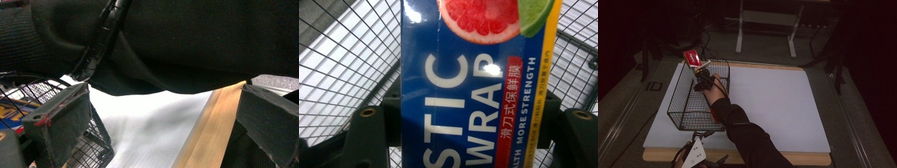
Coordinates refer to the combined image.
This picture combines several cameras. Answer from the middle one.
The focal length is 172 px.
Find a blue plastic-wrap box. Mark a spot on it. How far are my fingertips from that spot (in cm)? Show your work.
Where the fingertips would meet: at (458, 84), depth ≈ 11.2 cm
Blue plastic-wrap box: at (476, 77), depth ≈ 5.2 cm
Ahead = object depth − fingertip depth = 5.2 − 11.2 = -6.0 cm
Right of the fingertips ≈ 0.1 cm
Down from the fingertips ≈ -0.5 cm
Straight-line distance = √(ahead² + right² + down²) = √((-6.0)² + 0.1² + (-0.5)²) = 6.0 cm
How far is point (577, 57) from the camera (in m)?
0.201
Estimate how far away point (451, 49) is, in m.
0.051
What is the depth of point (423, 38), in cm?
5.1
